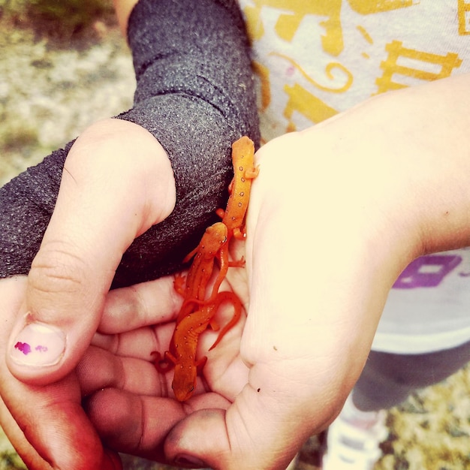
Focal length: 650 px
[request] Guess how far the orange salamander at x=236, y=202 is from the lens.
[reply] 17.5cm
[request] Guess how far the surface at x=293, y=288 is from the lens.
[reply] 13.8cm
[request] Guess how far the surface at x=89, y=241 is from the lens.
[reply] 13.7cm
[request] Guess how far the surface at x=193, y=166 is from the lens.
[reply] 16.2cm
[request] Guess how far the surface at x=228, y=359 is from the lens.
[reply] 17.1cm
